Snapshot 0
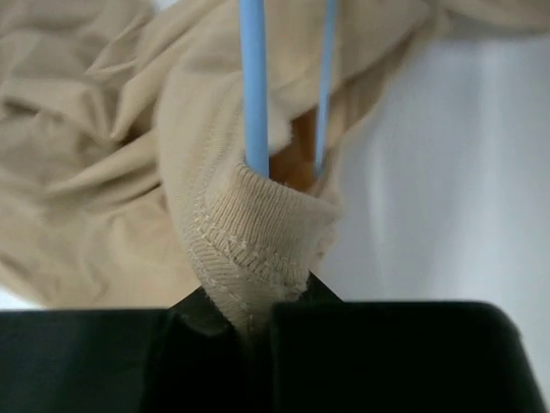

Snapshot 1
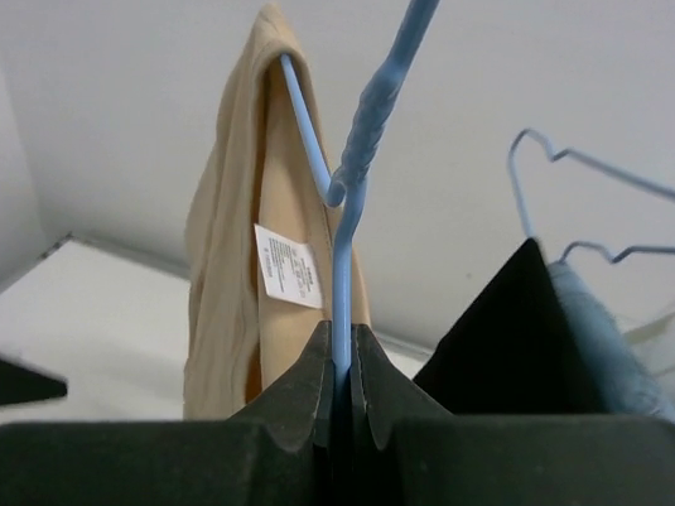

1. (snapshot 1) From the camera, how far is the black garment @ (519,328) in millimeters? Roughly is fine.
319 millimetres.
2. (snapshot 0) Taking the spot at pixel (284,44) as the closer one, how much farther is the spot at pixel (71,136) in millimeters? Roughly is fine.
44 millimetres.
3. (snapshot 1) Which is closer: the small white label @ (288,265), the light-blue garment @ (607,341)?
The small white label.
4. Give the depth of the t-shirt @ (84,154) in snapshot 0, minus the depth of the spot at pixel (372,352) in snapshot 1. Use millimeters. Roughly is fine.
159 millimetres.
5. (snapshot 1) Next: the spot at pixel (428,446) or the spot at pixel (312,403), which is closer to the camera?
The spot at pixel (428,446).
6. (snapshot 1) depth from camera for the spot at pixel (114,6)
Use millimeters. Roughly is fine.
671 millimetres.
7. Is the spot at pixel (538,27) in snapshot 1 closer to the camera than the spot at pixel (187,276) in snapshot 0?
Nope.
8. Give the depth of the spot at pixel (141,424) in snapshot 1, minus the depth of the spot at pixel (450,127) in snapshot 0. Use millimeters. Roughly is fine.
-229 millimetres.
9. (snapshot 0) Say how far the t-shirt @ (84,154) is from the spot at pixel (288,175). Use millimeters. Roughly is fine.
140 millimetres.
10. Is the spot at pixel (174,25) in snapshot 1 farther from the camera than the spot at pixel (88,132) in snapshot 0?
Yep.
